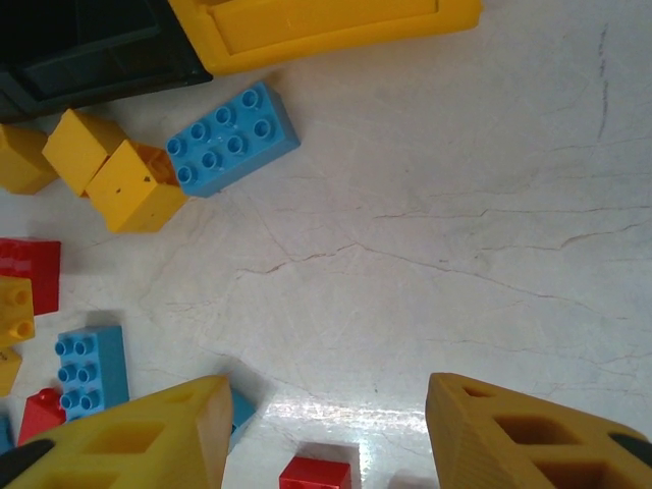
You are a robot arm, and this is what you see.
The distance of the blue lego at pixel <232, 138> from point <179, 79> is about 0.038 m.
distance from point <565, 174> to point <438, 224> is roughly 0.056 m
In this photo, of point <258, 229> and point <565, 174>, the more distant one is point <258, 229>.
Seen from the camera, the blue lego at pixel <232, 138> lies at a depth of 0.193 m.
Point <374, 164> and point <350, 313> are 0.074 m apart.
The camera sees point <350, 313> at a depth of 0.201 m.
